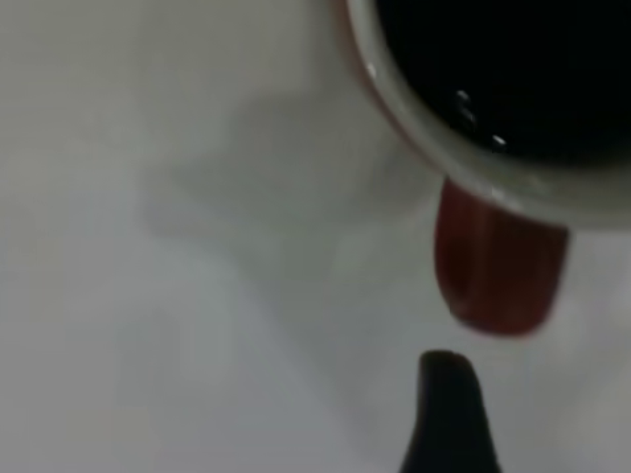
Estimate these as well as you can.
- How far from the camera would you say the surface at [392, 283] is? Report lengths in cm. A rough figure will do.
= 25
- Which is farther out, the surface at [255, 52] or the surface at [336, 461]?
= surface at [336, 461]
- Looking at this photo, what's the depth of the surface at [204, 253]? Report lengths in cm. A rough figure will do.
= 25
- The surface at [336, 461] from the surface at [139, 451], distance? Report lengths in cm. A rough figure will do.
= 7
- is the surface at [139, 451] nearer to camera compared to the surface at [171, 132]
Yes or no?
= No.
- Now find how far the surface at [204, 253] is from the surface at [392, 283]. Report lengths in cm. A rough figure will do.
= 6
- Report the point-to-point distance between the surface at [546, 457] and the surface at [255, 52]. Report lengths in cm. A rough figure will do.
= 16
